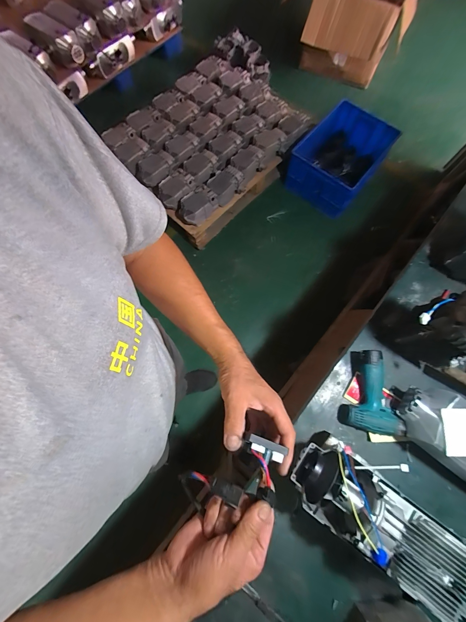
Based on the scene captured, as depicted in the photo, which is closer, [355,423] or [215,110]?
[355,423]

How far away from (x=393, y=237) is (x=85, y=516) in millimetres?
1833

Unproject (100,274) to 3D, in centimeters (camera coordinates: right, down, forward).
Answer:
(-11.5, -3.2, 23.0)

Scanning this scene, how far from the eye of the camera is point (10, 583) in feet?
0.545

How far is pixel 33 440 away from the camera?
15.8 centimetres

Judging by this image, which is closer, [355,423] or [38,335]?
[38,335]

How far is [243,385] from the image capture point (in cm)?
35.7

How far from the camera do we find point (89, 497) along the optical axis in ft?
0.716

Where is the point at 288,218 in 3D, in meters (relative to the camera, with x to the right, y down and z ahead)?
(0.347, -0.583, 1.663)

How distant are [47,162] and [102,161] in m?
0.078

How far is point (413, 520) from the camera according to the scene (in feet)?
1.578

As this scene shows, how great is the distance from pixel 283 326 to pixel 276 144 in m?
1.091

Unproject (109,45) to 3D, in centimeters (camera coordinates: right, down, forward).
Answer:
(-80.9, -173.0, 172.3)

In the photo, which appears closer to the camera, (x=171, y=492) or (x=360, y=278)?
(x=171, y=492)

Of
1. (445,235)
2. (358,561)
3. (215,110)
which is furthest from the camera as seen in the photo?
(215,110)

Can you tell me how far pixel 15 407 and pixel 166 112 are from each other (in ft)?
6.474

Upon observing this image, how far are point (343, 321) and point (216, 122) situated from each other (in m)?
1.399

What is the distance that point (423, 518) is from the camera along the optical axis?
1.584ft

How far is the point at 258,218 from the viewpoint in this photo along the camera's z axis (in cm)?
167.7

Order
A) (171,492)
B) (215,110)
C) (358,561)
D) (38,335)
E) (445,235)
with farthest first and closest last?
(215,110)
(171,492)
(445,235)
(358,561)
(38,335)

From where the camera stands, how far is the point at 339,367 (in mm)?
724

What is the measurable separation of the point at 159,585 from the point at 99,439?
0.625ft

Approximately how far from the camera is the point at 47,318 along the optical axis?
173 mm
